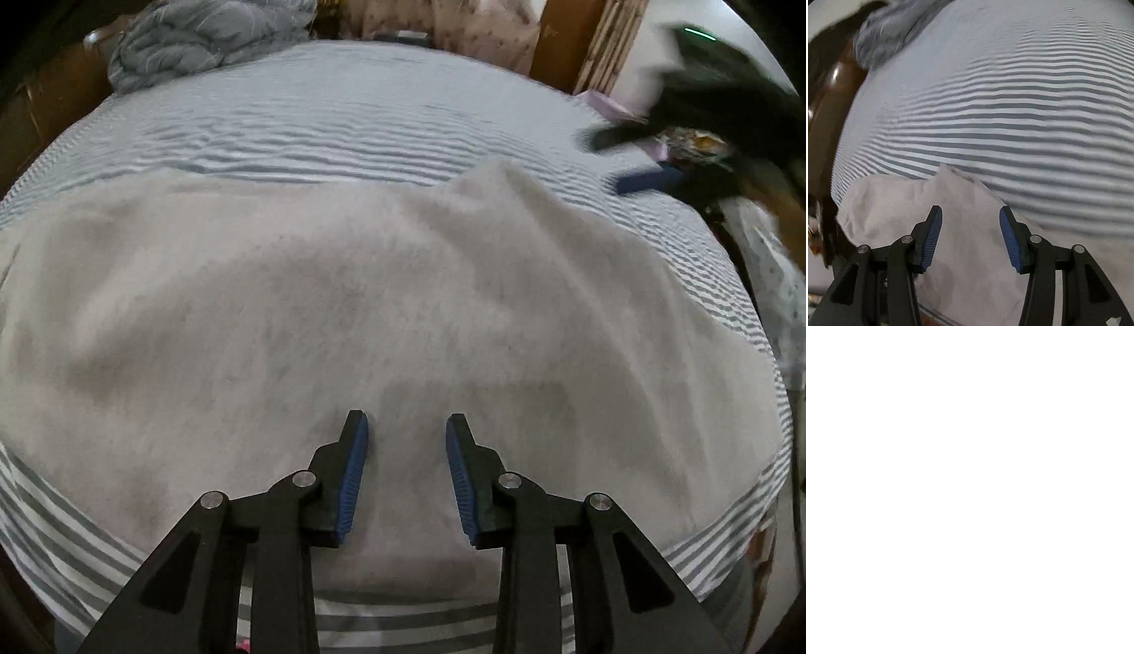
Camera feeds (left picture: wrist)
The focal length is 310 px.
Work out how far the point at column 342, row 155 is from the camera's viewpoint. 230mm
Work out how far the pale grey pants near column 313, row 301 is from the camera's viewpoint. 131mm
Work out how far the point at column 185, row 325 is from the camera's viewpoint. 109mm
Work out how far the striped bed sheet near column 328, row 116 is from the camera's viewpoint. 274mm
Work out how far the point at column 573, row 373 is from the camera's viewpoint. 140mm
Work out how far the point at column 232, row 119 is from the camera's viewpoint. 257mm
